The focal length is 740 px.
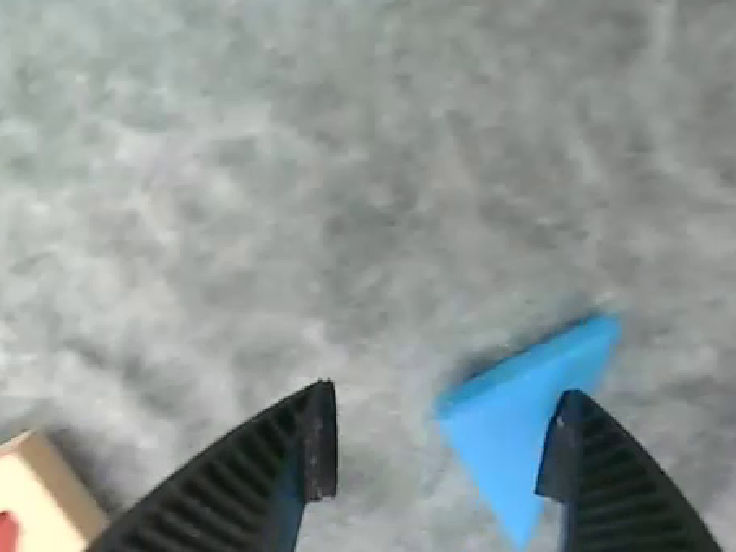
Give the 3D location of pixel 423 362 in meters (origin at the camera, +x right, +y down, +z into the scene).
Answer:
(0.010, 0.016, 0.136)

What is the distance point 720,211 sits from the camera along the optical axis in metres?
0.123

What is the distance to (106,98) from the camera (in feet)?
0.413

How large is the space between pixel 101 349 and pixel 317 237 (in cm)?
4.8

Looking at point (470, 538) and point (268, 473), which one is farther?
point (470, 538)

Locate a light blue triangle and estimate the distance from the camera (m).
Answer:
[525,411], 0.131 m

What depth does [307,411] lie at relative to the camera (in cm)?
11.3

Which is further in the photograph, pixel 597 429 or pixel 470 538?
pixel 470 538

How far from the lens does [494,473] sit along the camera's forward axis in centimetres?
13.6

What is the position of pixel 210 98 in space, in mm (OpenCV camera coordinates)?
(-26, -30, 124)

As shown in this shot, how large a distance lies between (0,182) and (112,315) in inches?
1.19

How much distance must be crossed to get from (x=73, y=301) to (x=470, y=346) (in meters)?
0.074

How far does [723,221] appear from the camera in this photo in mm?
123

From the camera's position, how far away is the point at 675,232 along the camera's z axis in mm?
124

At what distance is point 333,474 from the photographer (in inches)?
4.58

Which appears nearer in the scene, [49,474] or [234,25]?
[234,25]

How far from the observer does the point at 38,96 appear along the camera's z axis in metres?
0.127

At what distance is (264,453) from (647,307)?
0.232ft
